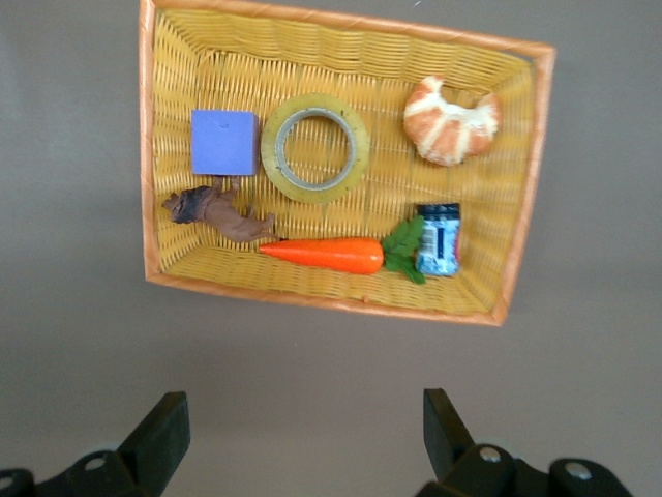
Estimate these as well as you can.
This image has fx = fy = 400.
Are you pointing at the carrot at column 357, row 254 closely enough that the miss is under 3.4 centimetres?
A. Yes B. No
B.
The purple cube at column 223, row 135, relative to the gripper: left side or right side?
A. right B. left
B.
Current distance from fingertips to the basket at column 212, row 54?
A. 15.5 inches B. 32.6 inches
A.
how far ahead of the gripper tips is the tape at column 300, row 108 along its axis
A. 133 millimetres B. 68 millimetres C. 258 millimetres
C.
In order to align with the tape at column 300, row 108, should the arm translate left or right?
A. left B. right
A.
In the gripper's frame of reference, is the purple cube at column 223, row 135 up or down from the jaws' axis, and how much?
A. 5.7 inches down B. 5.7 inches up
B.
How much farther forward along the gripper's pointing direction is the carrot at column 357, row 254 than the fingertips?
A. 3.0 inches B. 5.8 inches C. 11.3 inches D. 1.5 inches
C.
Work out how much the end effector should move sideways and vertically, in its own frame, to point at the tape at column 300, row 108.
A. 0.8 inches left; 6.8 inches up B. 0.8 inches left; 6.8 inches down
A.
